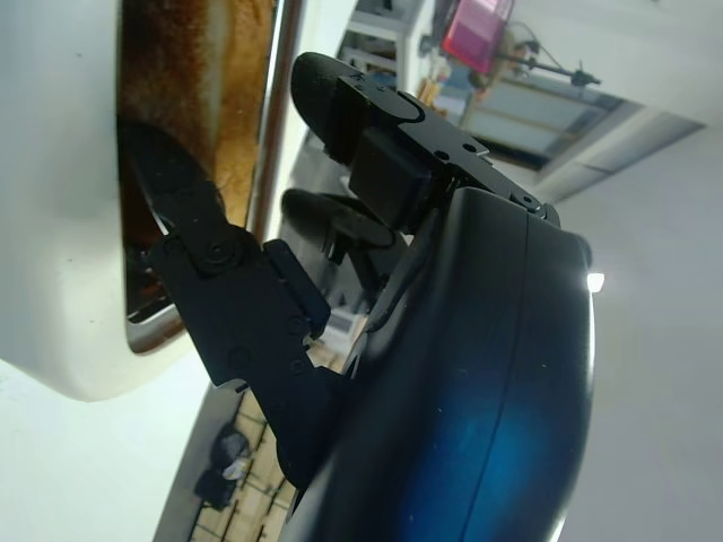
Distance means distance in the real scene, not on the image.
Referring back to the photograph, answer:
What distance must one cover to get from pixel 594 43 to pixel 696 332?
2305 millimetres

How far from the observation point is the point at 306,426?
0.065 m

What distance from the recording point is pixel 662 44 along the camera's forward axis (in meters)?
2.484

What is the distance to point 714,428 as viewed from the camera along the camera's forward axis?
1.789m

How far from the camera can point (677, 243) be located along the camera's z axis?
2558mm

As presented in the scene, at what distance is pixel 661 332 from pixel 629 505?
1.142 meters

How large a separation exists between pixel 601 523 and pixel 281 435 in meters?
2.898

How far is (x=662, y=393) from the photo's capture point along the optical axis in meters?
2.116

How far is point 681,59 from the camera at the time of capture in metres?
2.517

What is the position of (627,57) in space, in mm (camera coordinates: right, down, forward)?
(2214, -1687, 2671)

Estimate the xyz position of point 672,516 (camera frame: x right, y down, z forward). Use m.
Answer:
(1.726, 1.345, 1.738)

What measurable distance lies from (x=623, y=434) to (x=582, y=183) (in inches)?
110.10

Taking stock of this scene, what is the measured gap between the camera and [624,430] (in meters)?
2.184

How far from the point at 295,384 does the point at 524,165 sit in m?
4.847

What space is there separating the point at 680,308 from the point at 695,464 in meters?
1.014

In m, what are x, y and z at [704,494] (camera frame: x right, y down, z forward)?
(1.845, 1.190, 1.675)

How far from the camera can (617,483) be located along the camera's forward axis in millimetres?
2050

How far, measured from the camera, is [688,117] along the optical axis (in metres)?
2.923
